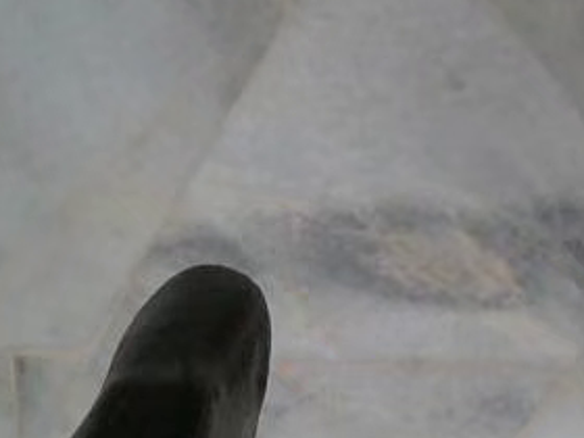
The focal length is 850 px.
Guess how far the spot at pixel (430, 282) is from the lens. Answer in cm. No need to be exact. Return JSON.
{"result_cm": 64}
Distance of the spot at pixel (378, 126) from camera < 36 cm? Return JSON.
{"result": false}
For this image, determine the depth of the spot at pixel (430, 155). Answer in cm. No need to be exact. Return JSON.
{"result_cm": 63}
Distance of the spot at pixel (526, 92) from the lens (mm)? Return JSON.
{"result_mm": 610}
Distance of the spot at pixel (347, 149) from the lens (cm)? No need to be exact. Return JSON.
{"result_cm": 65}
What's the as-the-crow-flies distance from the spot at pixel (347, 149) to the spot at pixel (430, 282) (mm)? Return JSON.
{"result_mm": 119}
